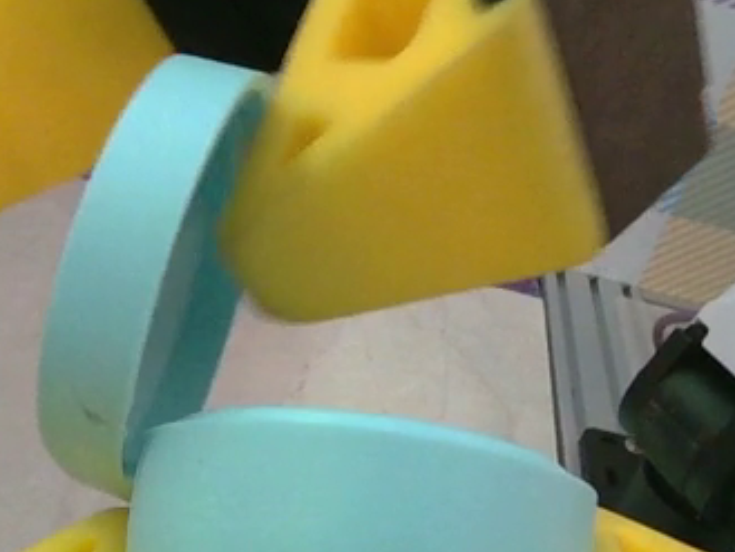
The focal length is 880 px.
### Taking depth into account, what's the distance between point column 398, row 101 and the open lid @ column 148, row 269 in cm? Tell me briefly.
Best guess: 2.7 cm.

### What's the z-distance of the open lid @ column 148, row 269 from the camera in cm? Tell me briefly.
It's roughly 7.2 cm from the lens.

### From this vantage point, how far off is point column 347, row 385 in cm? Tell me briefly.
Looks like 58.4 cm.

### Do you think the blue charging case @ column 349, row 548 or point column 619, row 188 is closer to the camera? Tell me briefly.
The blue charging case @ column 349, row 548, I think.

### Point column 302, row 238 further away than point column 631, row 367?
no

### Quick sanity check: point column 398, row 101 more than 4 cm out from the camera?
yes

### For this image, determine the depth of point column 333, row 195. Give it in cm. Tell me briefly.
I'd estimate 8.4 cm.

